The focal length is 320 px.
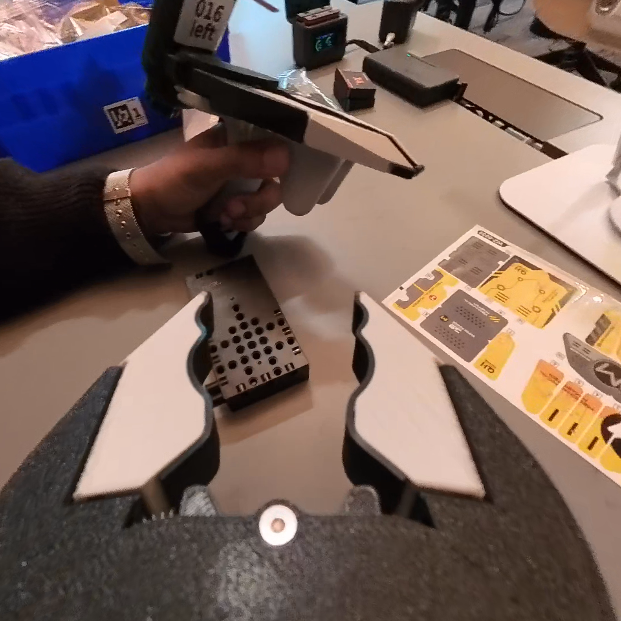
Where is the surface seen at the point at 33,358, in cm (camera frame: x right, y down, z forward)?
(-21.0, 3.8, 22.1)

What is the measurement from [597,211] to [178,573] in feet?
1.317

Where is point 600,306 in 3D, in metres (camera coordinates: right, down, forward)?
(0.213, -0.001, 0.253)

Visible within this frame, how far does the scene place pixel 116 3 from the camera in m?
0.420

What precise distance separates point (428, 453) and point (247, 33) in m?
0.783

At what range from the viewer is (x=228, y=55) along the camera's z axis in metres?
0.382

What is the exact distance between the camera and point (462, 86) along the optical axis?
16.77 inches

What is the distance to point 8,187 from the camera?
214 mm

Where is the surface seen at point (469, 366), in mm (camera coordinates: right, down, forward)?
(106, 40, 224)

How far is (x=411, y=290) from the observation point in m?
0.261

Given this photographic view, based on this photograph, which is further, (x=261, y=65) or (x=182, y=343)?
(x=261, y=65)

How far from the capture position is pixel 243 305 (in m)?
0.221

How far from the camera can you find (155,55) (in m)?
0.203

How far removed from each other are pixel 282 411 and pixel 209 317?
102 millimetres

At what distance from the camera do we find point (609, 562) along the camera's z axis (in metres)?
0.162

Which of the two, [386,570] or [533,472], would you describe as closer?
[386,570]

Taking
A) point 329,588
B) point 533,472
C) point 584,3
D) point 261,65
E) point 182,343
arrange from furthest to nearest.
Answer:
point 261,65
point 584,3
point 182,343
point 533,472
point 329,588

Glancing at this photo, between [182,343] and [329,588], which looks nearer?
[329,588]

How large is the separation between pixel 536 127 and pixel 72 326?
0.529m

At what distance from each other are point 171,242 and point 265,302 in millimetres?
134

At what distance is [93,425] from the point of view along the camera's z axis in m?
0.068

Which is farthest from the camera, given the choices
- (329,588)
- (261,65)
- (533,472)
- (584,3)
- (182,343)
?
(261,65)

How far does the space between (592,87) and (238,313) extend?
0.554 meters
